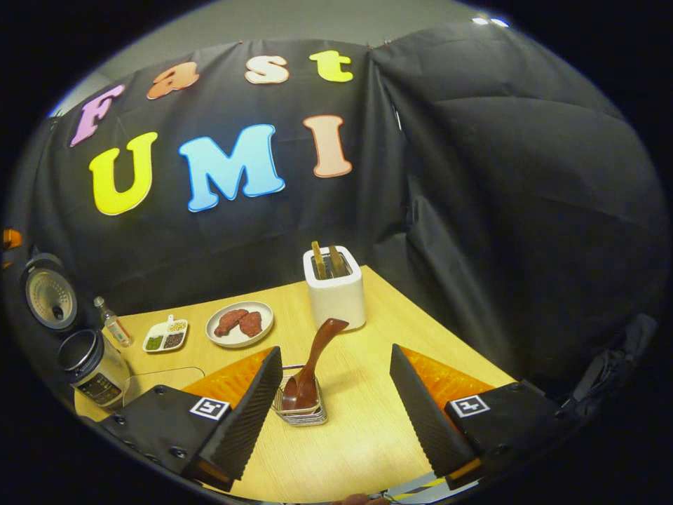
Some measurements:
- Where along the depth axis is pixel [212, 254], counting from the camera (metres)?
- About 0.756 metres.
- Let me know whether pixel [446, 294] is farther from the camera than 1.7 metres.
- no
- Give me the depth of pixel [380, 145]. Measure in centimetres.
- Approximately 89.5 centimetres.
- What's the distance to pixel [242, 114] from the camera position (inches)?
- Depth: 25.4 inches.
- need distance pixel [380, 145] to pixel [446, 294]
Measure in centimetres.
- Just about 77.6 centimetres.
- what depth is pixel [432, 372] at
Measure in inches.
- Approximately 3.7 inches.
